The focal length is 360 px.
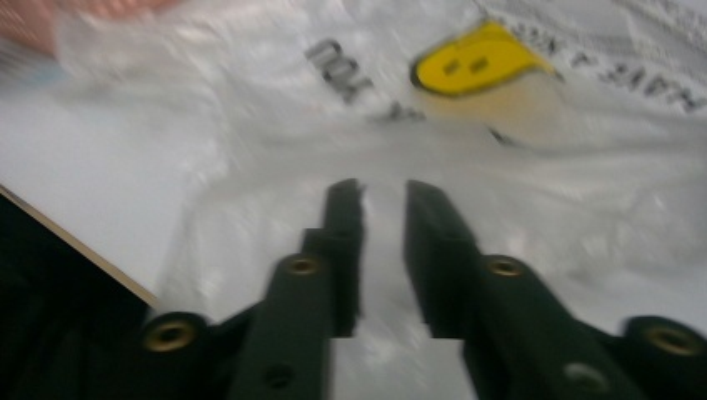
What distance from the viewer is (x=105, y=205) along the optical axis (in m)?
0.206

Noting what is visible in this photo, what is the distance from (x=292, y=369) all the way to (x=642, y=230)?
192 mm

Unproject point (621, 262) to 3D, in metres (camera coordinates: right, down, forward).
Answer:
(0.123, 0.029, 0.165)

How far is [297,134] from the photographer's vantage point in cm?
23.4

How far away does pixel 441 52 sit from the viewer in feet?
0.865

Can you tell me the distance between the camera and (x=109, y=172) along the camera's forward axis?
22.3 centimetres

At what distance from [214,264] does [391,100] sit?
0.500ft

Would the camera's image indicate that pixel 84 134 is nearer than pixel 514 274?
No

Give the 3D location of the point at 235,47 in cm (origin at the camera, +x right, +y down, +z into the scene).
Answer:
(-10.1, -13.2, 31.2)

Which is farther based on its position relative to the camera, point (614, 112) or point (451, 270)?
point (614, 112)

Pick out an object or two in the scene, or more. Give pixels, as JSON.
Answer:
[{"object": "smiley", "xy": [476, 57]}]

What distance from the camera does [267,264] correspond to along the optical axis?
17.6cm

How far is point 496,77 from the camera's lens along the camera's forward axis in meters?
0.241

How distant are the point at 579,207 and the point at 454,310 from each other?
0.141 m

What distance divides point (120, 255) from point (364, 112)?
16.3cm

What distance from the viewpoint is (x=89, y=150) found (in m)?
0.238

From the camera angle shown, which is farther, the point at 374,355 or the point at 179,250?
the point at 179,250

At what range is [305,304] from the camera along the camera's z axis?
0.060m
